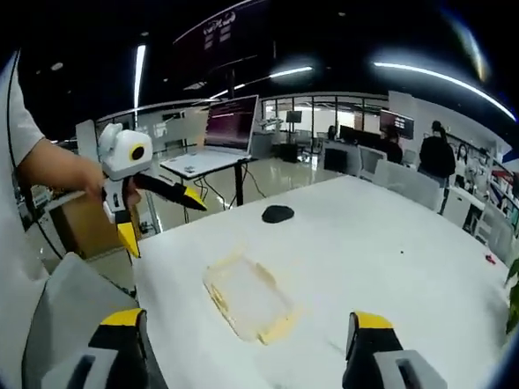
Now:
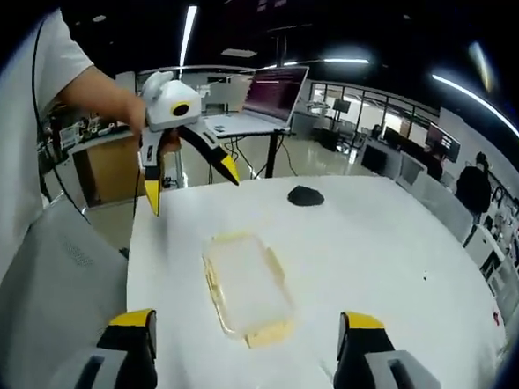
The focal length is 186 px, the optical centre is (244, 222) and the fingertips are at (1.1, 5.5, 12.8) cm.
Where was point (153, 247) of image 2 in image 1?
[158, 285]
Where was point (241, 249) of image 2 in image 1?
[236, 270]
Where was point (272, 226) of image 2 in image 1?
[255, 246]
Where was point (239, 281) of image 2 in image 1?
[240, 295]
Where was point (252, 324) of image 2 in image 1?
[261, 326]
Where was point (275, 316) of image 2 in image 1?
[277, 314]
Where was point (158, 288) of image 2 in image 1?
[173, 319]
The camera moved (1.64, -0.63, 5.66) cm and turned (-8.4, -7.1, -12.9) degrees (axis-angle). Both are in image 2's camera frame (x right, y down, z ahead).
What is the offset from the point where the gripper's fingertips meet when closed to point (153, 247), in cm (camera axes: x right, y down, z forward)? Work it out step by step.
Same point in image 1: (158, 285)
Lens distortion: too large to triangulate
Estimated depth ≈ 31.3 cm
Right of the camera ≈ -16.8 cm
Down from the camera ≈ 4.7 cm
Offset = (right, down, depth) - fingertips = (-16.8, 4.7, 31.3) - (1.1, 5.5, 12.8) = (-17.9, -0.8, 18.5) cm
Between the fingers? no
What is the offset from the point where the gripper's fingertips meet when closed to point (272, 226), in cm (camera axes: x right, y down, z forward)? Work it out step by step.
Same point in image 1: (255, 246)
Lens distortion: small
With the camera's turn undone = (255, 246) rotated by (8.4, 7.1, 12.9) degrees = (275, 223)
Shift in x = 275 - 272 = 3 px, too small to triangulate
Estimated depth ≈ 38.7 cm
Right of the camera = (x - centre x) · depth / focal length = (272 - 244) · 38.7 / 186 = 5.8 cm
Down from the camera = (y - centre y) · depth / focal length = (226 - 222) · 38.7 / 186 = 0.8 cm
Offset = (right, down, depth) - fingertips = (5.8, 0.8, 38.7) - (1.1, 5.5, 12.8) = (4.7, -4.7, 25.9) cm
Between the fingers? no
